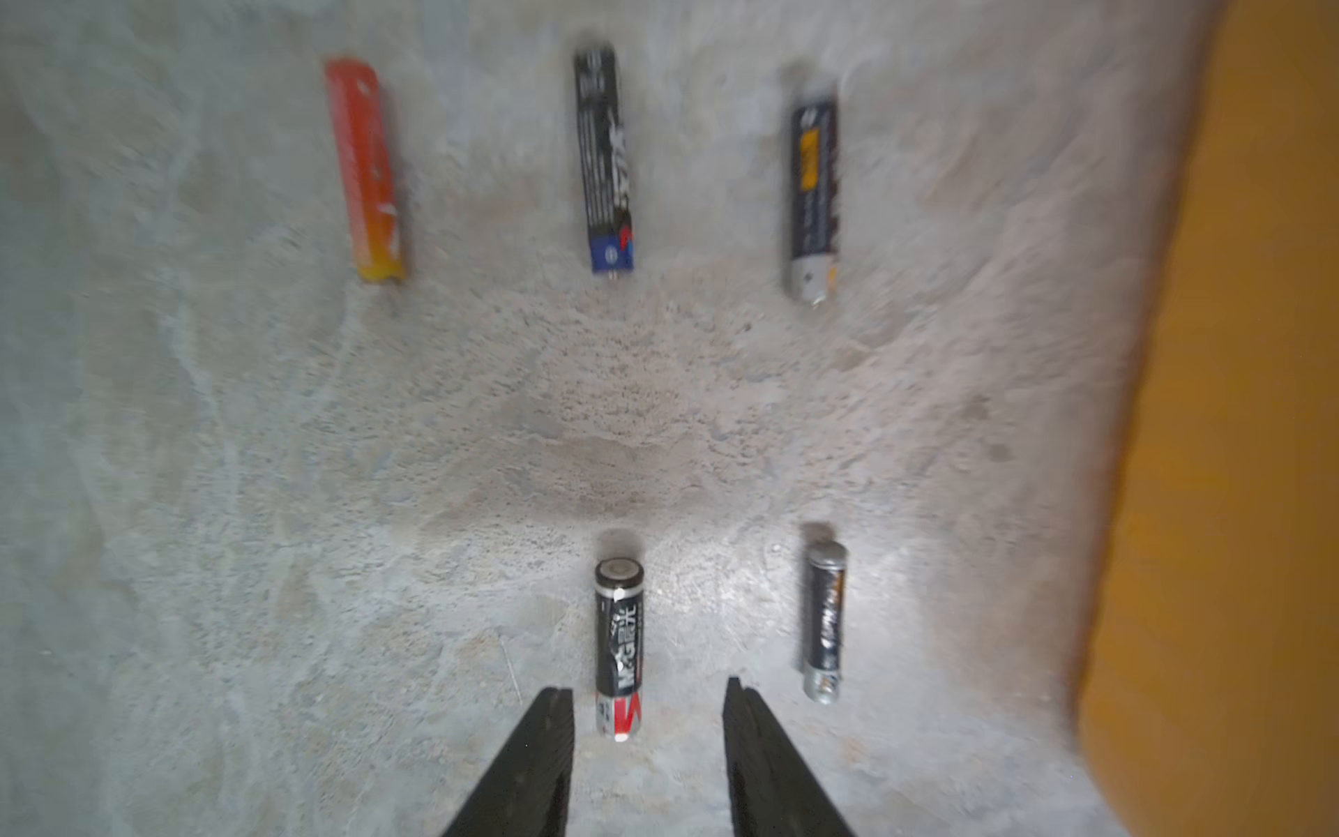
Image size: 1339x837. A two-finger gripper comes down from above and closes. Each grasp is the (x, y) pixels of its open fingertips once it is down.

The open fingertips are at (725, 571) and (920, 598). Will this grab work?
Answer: Yes

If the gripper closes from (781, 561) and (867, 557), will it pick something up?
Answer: Yes

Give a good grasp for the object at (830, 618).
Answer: [[763, 612], [877, 615]]

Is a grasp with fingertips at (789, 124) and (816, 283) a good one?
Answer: No

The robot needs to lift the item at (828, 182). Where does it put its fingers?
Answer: [[811, 364], [817, 20]]

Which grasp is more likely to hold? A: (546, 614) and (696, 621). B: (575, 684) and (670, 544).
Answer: A

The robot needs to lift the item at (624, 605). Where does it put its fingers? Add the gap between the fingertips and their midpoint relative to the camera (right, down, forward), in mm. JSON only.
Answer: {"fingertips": [[560, 635], [681, 641]], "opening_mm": 35, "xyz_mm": [-9, 54, 134]}

